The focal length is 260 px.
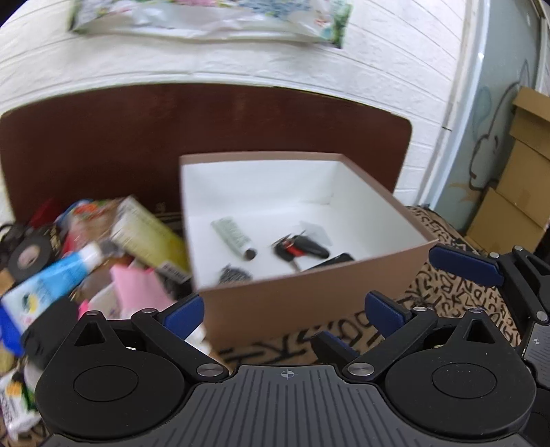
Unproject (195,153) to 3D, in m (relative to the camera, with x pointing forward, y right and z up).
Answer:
(0.384, -0.145, 0.130)

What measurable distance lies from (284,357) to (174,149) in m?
0.338

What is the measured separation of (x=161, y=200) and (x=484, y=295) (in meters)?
0.653

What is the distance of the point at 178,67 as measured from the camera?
0.311m

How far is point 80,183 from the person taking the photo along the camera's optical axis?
318 mm

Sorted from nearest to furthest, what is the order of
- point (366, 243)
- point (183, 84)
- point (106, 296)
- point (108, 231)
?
point (106, 296), point (108, 231), point (183, 84), point (366, 243)

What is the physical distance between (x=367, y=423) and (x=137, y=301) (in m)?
0.258

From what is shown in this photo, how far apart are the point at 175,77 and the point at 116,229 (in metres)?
0.252

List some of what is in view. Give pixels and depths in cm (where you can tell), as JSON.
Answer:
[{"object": "yellow-green carton", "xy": [148, 237], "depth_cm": 28.1}, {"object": "brown box", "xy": [309, 295], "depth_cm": 24.8}, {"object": "black tape roll", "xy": [29, 256]}, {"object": "pink packet", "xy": [137, 289], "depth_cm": 24.0}, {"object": "blue-and-white tube", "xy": [47, 289]}, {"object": "small pale tube", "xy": [230, 236], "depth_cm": 40.8}]

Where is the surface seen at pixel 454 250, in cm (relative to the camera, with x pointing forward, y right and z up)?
(14.6, 11.4, -1.1)

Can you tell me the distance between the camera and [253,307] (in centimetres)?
22.6

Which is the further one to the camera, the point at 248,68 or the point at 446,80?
the point at 446,80

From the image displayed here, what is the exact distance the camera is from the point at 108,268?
0.754ft

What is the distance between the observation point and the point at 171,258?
0.303 meters

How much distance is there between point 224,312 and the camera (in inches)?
8.51

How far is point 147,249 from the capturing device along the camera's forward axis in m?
0.271

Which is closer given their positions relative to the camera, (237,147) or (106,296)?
(106,296)

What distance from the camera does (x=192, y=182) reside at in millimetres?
398
